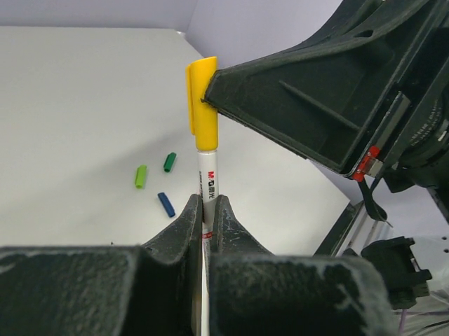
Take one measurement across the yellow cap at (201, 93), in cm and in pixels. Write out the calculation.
Actual size ~ 4.0 cm
Opposite edges: (201, 59), (202, 150)
Size in the image = sqrt((202 - 201)**2 + (150 - 59)**2) = 91 px
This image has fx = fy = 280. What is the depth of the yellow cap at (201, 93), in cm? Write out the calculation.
Depth = focal length * actual size / size in the image = 280 * 4.0 / 91 = 12.3 cm
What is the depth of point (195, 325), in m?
0.079
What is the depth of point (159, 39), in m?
0.749
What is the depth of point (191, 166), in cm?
50.9
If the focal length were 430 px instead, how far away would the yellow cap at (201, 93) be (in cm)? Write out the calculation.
Depth = focal length * actual size / size in the image = 430 * 4.0 / 91 = 18.9 cm
